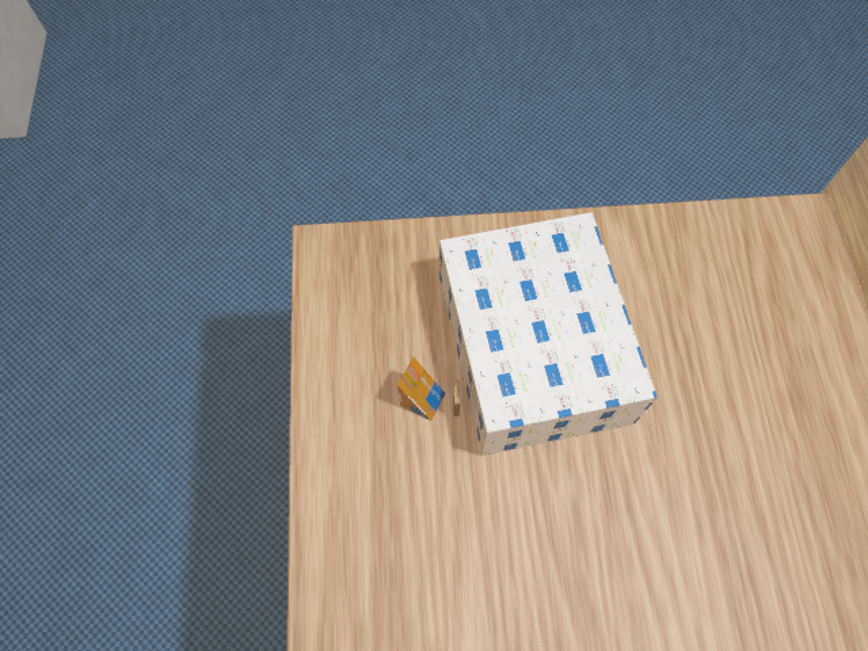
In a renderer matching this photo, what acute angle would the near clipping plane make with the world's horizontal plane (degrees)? 24 deg
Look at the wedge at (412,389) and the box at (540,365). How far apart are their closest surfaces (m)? 0.026 metres
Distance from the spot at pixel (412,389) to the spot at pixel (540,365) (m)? 0.154 metres
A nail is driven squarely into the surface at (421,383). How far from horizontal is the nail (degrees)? 29 deg
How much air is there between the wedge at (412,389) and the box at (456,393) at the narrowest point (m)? 0.009 metres
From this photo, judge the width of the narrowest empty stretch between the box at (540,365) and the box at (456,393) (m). 0.011 metres
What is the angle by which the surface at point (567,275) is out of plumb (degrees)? 90 deg
